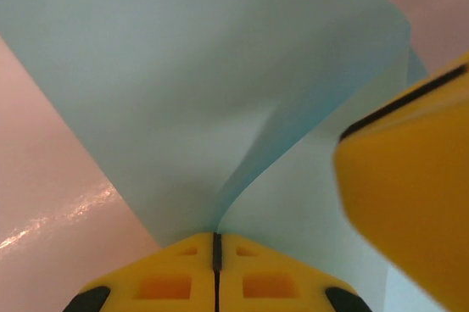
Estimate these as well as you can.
Relative to the camera, the thin light turquoise paper sheet at pixel (x=191, y=47) sits at a depth of 4 inches.
You point straight at the thin light turquoise paper sheet at pixel (x=191, y=47) after moving 0 inches left and 2 inches up.
